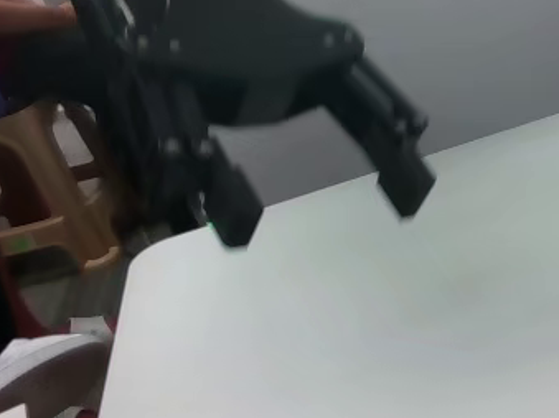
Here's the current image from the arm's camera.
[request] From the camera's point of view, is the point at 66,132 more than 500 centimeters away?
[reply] no
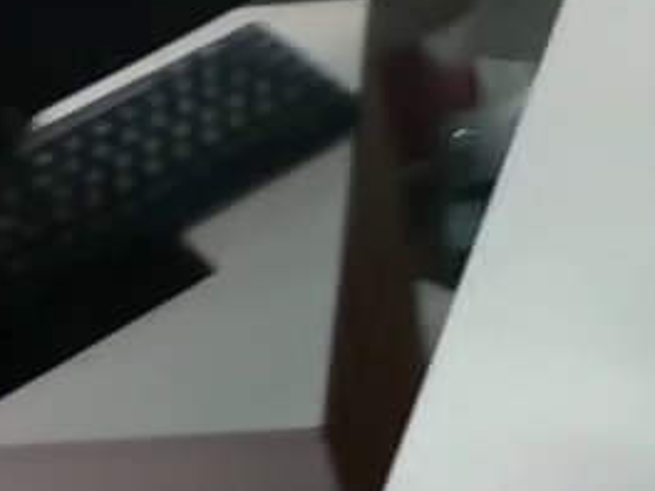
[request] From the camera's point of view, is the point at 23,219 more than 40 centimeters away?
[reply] yes
